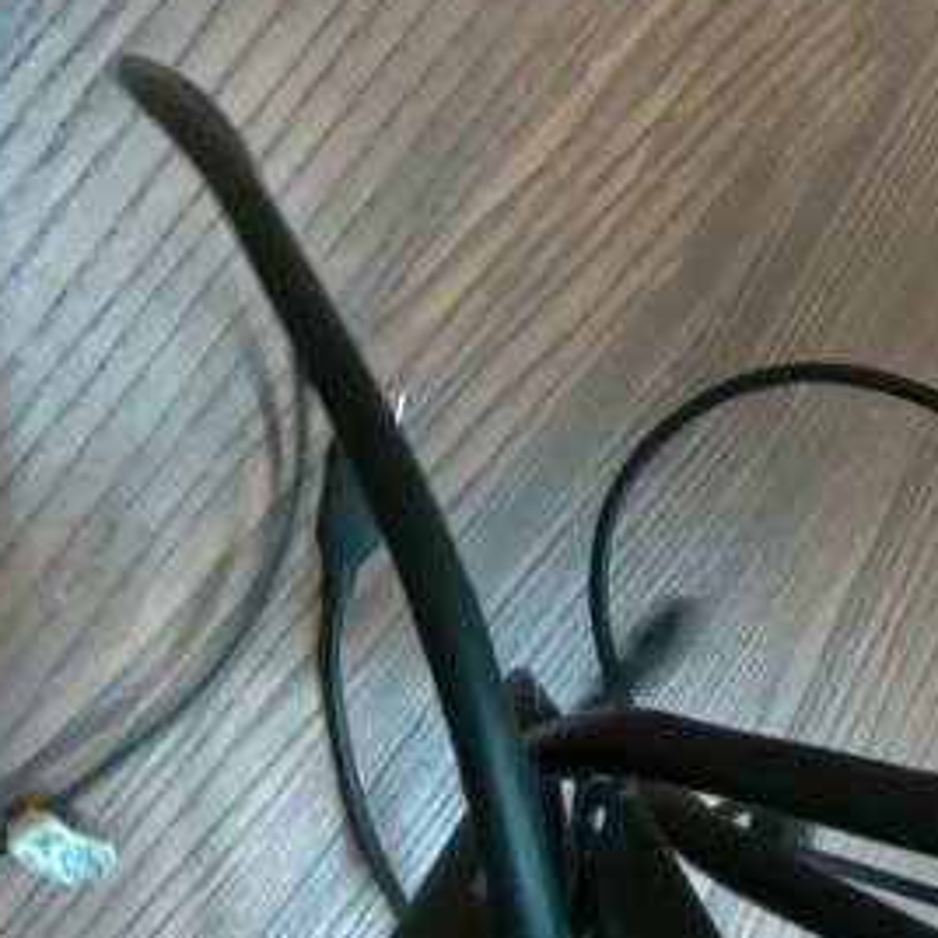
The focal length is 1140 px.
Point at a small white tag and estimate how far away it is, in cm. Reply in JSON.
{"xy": [68, 855], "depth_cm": 23.7}
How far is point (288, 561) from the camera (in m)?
0.263
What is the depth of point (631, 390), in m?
0.310
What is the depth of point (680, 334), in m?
0.318
